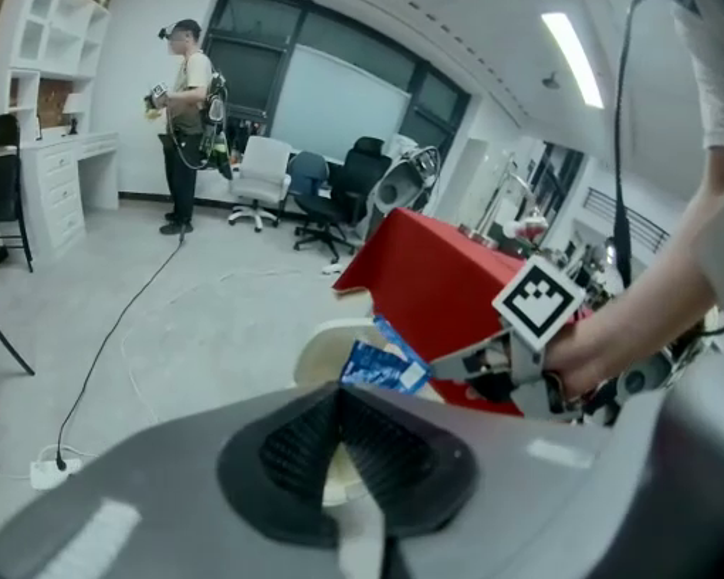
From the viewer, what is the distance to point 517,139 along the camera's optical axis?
9.909 feet

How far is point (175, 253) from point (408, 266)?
5.012 ft

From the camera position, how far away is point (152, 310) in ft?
2.526

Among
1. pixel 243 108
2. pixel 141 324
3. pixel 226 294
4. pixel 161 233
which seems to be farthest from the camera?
pixel 243 108

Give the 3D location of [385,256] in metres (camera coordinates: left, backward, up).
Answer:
(-0.069, -0.621, 0.097)

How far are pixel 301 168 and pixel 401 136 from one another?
1.163m

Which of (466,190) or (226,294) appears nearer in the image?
(226,294)

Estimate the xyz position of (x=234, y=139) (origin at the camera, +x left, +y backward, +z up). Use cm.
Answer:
(137.6, -179.8, 166.6)

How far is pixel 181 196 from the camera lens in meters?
1.205

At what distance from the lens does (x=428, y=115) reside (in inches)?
97.74

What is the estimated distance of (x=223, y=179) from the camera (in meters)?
1.799

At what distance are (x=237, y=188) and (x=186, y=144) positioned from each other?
0.610 m

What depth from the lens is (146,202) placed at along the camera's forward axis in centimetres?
147.3

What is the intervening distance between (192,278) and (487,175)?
3660 millimetres

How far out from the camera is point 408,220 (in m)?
0.545

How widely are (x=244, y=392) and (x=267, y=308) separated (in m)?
0.507

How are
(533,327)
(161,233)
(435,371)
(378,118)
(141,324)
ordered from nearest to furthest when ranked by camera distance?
(533,327) → (435,371) → (141,324) → (161,233) → (378,118)

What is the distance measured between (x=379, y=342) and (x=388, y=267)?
9.65 inches

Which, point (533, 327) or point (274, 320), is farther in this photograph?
point (274, 320)

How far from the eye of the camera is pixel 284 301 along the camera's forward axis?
4.012 feet

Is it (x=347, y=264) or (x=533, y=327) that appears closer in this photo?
(x=533, y=327)

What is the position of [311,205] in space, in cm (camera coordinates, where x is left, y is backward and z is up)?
(40.5, -163.9, 69.5)

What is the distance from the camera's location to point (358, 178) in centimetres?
181.0
